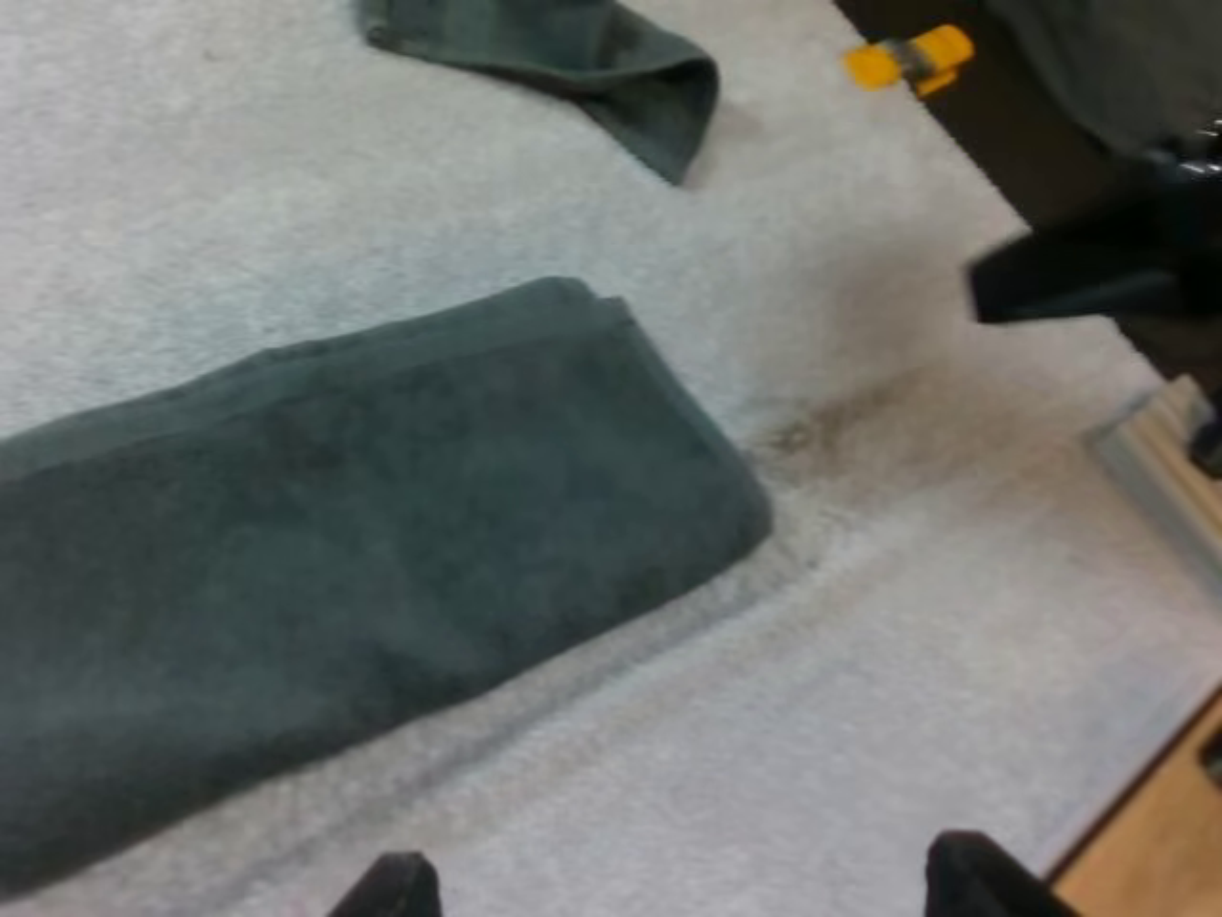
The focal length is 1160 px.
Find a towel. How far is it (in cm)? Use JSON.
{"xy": [287, 554], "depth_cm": 37.5}
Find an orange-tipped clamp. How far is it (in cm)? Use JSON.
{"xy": [930, 58], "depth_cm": 65.0}
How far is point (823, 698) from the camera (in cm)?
43.1
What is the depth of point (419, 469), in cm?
39.8
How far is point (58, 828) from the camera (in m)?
0.316
